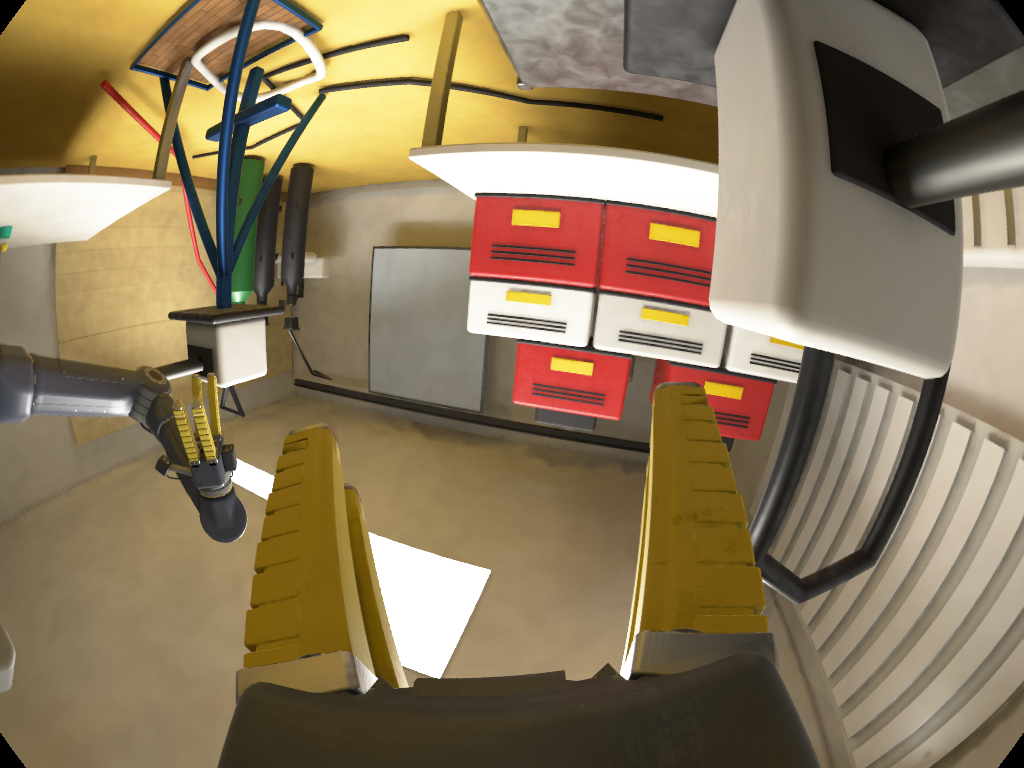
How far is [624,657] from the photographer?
0.074m

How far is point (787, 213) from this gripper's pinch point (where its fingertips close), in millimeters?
297

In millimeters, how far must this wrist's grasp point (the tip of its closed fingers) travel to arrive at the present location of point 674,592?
96

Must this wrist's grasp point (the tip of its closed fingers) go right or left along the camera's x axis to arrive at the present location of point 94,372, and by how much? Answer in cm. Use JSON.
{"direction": "left", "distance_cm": 71.9}

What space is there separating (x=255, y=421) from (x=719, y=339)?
194.77 inches

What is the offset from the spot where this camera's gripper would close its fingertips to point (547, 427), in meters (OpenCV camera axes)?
(0.382, 0.433, 3.774)

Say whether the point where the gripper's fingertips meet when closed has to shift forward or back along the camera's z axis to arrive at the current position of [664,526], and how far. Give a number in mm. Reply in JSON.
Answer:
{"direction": "back", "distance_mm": 72}

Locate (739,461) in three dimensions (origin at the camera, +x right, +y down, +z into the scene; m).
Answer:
(2.313, 0.788, 3.257)

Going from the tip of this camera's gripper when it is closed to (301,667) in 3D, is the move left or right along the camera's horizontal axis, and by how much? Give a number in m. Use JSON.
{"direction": "left", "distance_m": 0.030}

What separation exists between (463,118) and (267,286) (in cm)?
284.5

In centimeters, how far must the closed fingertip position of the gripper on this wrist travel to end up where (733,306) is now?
34.6

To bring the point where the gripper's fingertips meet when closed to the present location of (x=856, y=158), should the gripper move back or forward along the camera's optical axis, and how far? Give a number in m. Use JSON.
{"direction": "forward", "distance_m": 0.030}

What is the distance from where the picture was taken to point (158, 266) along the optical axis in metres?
2.491

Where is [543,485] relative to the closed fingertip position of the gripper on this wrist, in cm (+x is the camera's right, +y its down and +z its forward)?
(30.7, 94.4, 332.8)

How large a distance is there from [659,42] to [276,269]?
5296 mm

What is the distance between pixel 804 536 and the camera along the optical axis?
1707mm

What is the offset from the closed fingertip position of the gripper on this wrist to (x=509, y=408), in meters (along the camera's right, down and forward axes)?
(-0.023, 0.258, 4.193)

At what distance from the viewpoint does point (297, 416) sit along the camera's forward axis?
14.251 ft

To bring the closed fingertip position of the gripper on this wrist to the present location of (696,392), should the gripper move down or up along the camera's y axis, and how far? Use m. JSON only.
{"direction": "up", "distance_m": 0.024}

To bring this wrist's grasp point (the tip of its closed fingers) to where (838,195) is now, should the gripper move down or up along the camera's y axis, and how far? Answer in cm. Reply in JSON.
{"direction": "up", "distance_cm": 18.1}
